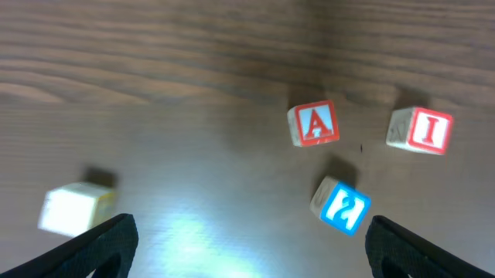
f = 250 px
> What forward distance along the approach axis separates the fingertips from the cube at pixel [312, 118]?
approx. 101mm
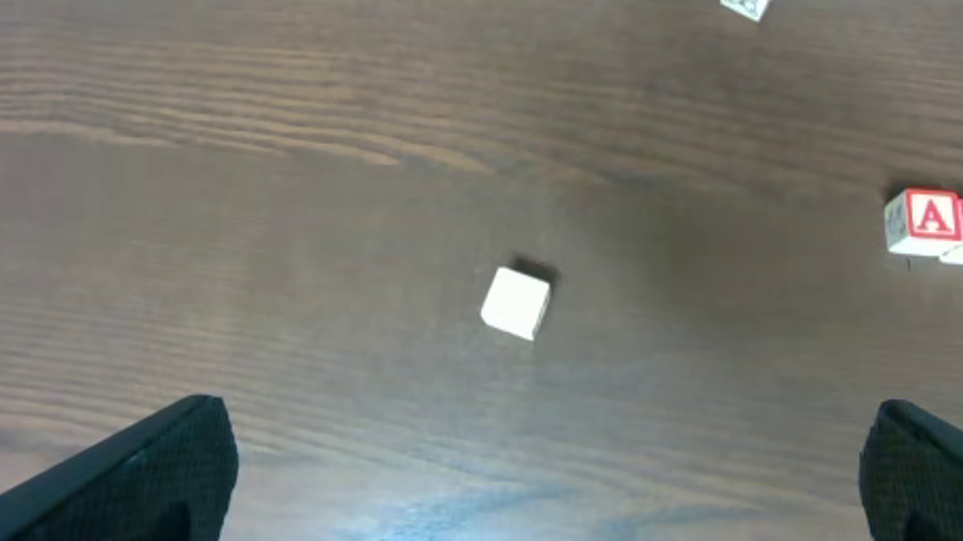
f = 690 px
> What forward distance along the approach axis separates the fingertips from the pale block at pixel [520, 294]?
approx. 249mm
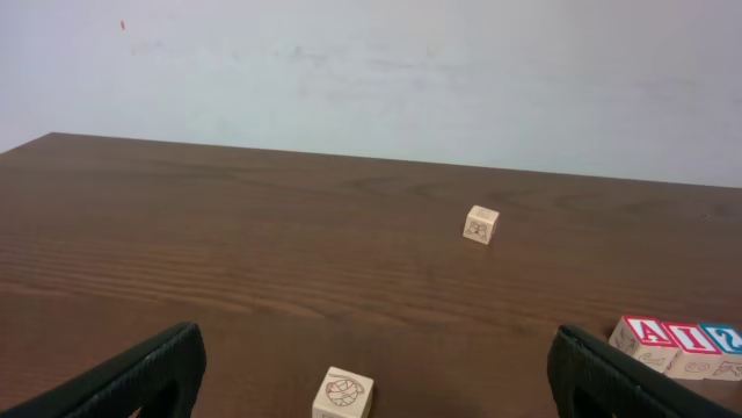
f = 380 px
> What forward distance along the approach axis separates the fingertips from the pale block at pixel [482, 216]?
approx. 307mm
